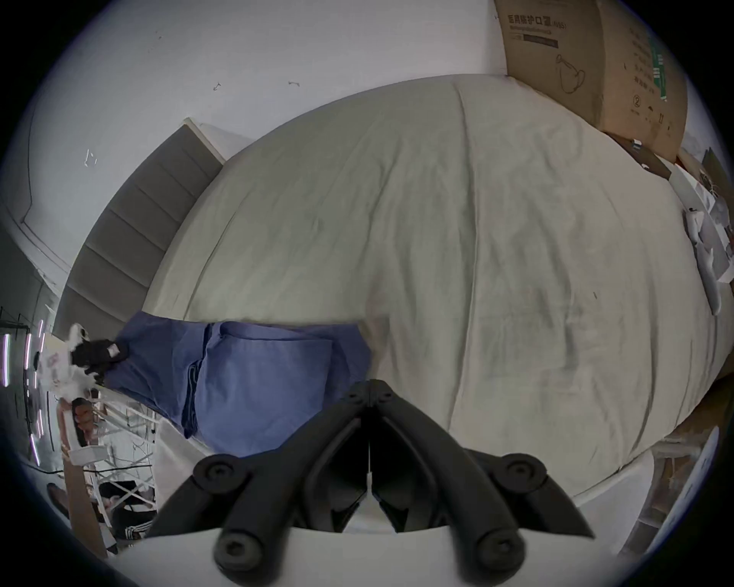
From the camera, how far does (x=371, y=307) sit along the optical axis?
0.20m

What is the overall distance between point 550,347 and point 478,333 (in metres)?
0.07

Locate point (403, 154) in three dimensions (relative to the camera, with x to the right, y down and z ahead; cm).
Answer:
(5.8, -22.0, 29.6)

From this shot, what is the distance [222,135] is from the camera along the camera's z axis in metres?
0.78

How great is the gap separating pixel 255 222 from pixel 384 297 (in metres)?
0.30

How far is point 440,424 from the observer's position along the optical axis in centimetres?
13.8

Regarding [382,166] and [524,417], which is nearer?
[524,417]

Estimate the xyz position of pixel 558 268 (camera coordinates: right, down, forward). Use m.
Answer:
(0.181, -0.024, 0.152)

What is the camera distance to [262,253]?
301 mm

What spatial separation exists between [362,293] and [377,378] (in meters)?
0.08

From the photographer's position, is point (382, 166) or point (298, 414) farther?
point (382, 166)

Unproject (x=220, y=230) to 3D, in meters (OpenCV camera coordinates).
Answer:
(-0.336, -0.145, 0.412)

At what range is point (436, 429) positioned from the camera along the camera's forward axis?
0.202 ft

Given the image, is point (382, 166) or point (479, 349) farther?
point (382, 166)

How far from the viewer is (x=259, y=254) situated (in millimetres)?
302

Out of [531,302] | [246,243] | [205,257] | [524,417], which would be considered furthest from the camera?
[205,257]

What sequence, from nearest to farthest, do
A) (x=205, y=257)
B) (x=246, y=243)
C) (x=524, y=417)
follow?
1. (x=524, y=417)
2. (x=246, y=243)
3. (x=205, y=257)

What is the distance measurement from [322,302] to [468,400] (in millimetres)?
164

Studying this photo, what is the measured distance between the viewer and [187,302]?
338 mm

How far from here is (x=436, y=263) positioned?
197 mm

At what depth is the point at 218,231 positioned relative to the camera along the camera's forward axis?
0.42 meters

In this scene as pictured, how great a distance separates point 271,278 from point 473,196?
0.893 feet

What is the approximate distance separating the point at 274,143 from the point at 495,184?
0.75 m
